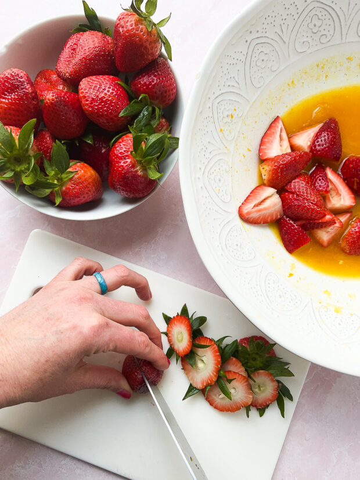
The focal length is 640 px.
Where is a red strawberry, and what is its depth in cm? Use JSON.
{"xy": [104, 101], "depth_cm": 47.8}
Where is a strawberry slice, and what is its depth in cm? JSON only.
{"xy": [284, 168], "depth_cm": 50.8}
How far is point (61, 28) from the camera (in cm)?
50.2
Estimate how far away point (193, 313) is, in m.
0.532
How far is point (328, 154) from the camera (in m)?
0.525
